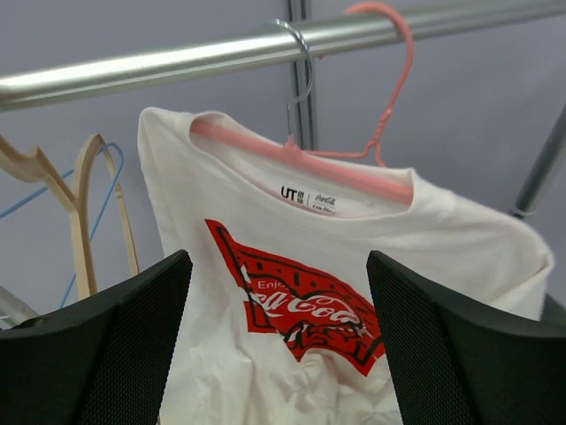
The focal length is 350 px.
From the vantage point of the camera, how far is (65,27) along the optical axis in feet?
1.20

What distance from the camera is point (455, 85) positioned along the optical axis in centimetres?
41.7

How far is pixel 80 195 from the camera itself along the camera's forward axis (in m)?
0.27

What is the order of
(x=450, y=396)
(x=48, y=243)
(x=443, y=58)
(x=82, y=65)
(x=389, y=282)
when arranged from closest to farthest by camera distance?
(x=450, y=396) → (x=389, y=282) → (x=82, y=65) → (x=443, y=58) → (x=48, y=243)

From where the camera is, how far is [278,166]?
0.27 metres

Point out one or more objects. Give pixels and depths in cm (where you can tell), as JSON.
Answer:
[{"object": "metal rail", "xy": [177, 64], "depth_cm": 18.2}, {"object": "thin pink wire hanger", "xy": [399, 85]}, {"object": "blue wire hanger", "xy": [113, 183]}, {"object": "t-shirt", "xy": [309, 257], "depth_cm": 33.0}]

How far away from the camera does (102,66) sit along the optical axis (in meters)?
0.18

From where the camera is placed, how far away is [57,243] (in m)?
0.49

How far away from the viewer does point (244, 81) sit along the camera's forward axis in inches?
21.65

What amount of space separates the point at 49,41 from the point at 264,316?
0.45 metres

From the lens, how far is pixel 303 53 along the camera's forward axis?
189mm

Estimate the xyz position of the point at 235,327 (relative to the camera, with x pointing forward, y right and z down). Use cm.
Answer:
(55.8, -7.9, 18.1)

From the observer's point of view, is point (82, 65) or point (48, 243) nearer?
point (82, 65)

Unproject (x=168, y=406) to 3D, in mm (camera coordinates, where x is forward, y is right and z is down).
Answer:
(549, -186, 307)

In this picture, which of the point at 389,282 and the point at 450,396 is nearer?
the point at 450,396

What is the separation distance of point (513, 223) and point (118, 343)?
209 mm

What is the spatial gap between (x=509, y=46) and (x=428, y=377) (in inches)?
15.42

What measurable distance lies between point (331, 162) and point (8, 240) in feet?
1.46
